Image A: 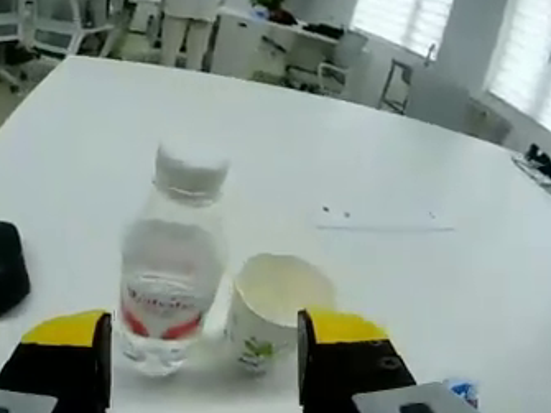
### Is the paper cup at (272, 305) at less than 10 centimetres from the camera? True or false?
false

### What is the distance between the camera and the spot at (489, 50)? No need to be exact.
about 242 centimetres

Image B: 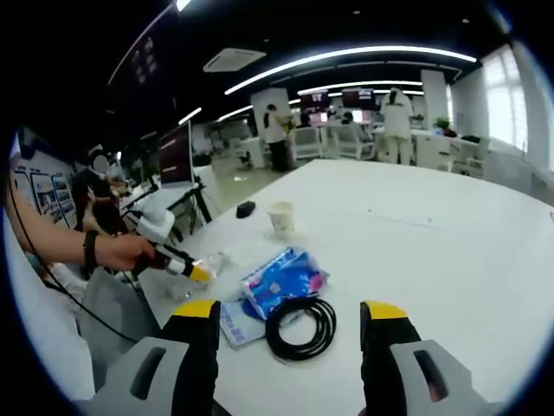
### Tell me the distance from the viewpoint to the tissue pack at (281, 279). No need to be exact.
about 32 centimetres

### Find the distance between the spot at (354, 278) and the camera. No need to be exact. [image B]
about 33 centimetres

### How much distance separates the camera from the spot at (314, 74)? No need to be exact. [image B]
about 422 centimetres

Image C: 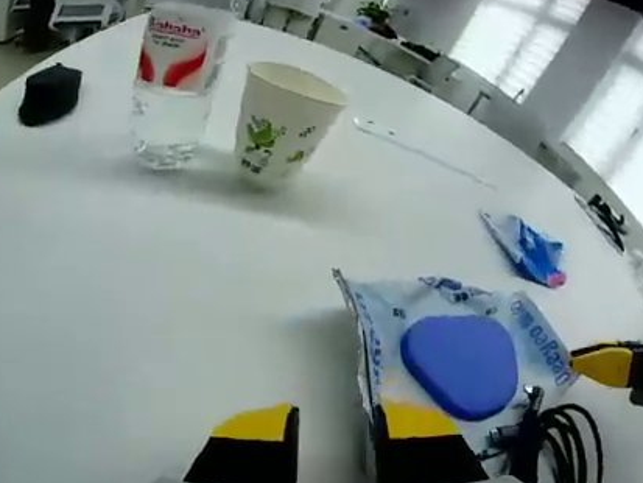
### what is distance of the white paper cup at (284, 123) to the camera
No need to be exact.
about 20 centimetres

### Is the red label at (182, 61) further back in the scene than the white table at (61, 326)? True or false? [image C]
true

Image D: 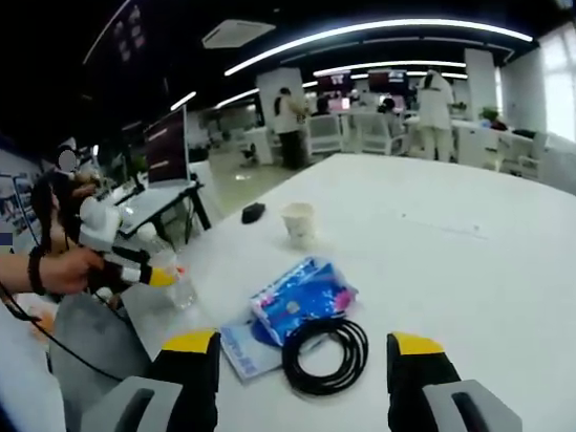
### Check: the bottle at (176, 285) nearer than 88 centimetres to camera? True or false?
true

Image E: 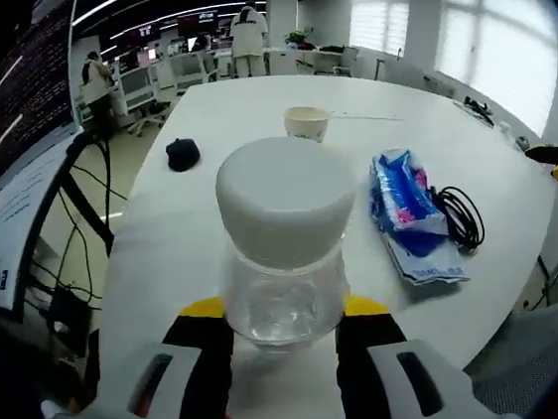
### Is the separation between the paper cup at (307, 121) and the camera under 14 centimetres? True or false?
false

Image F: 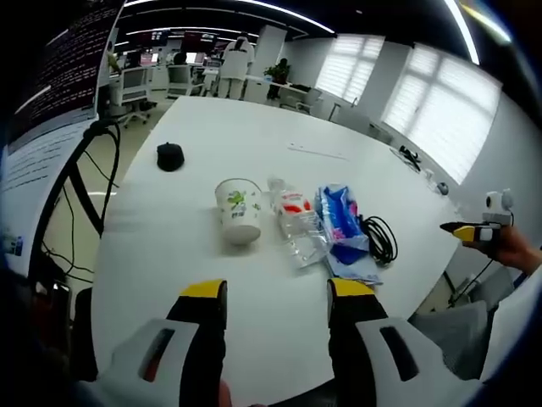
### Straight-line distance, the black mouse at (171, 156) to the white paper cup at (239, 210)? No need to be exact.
about 22 centimetres

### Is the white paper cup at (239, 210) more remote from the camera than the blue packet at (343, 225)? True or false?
false

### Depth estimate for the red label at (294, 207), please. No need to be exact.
about 28 centimetres

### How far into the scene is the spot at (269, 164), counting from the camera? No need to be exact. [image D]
about 430 centimetres

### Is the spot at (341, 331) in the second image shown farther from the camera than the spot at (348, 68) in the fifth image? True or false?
false

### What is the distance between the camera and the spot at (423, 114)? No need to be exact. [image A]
about 177 centimetres

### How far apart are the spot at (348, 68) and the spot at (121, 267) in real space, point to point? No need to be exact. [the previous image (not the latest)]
about 353 centimetres

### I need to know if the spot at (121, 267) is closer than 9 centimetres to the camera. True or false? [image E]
false

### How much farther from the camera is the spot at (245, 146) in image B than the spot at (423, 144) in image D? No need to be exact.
186 centimetres

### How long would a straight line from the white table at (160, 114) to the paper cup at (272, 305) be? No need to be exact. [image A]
about 47 centimetres

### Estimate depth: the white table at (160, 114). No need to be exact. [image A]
about 58 centimetres

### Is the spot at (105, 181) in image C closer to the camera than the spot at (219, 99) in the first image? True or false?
true

